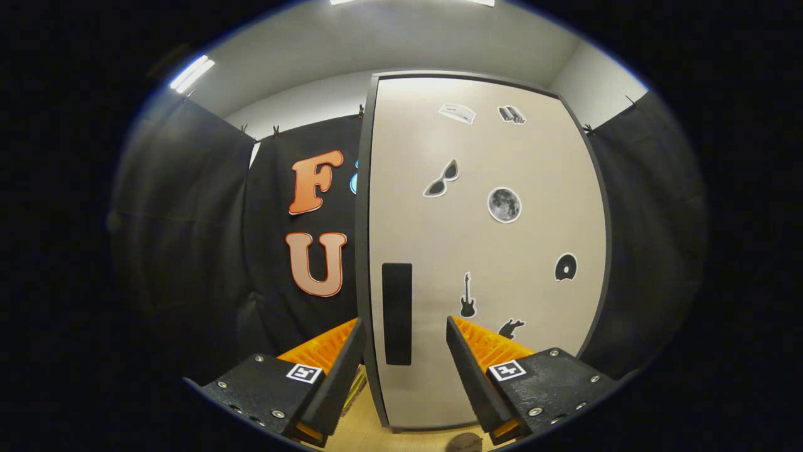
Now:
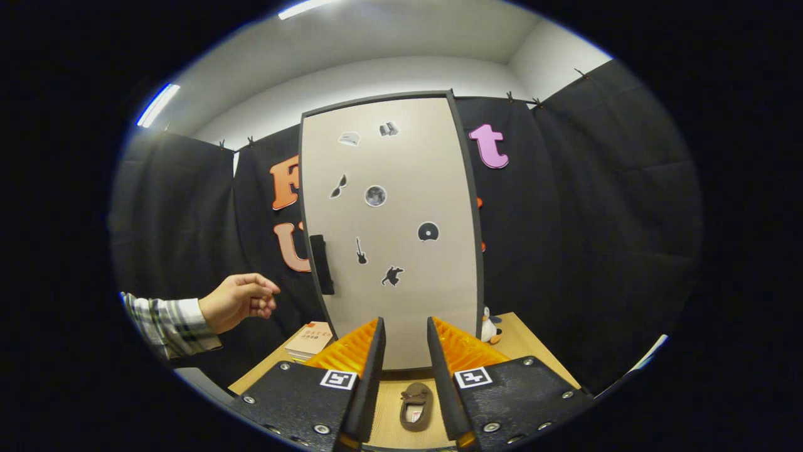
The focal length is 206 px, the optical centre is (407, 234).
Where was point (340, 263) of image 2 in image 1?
[429, 313]
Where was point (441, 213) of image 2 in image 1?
[582, 241]
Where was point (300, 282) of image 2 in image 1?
[311, 308]
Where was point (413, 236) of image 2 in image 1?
[549, 274]
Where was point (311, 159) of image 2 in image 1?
[389, 132]
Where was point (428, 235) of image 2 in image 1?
[565, 272]
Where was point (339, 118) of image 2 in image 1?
[437, 86]
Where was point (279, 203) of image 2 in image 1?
[298, 207]
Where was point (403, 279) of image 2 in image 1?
[518, 336]
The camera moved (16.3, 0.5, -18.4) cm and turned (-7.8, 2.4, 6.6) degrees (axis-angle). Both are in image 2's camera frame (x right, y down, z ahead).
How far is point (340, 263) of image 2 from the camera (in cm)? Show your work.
Match in image 1: (429, 313)
Lens distortion: too large to triangulate
Depth by eye ≈ 41.3 cm
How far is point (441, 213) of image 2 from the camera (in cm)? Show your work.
Match in image 1: (582, 241)
Lens distortion: too large to triangulate
Depth by eye ≈ 40.2 cm
